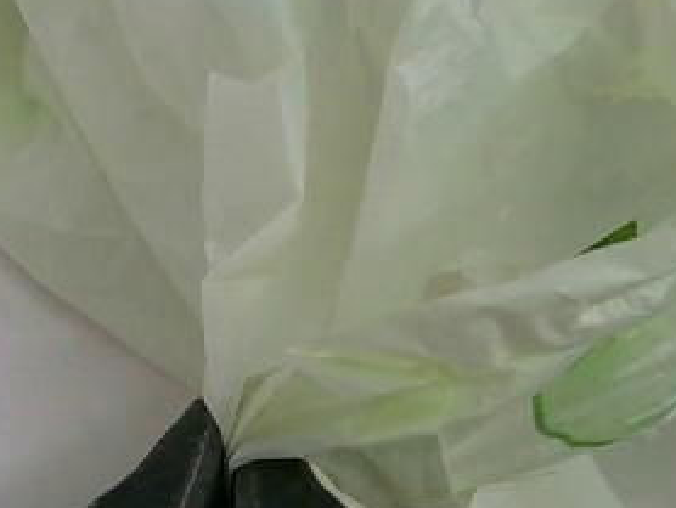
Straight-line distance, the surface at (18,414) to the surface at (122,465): 3 centimeters.
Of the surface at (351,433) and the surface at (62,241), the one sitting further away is the surface at (62,241).
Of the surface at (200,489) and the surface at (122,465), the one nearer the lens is the surface at (200,489).
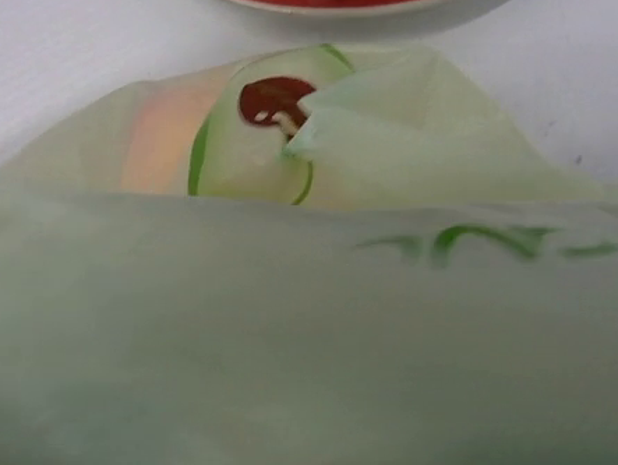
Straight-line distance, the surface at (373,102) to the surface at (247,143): 5 centimeters.
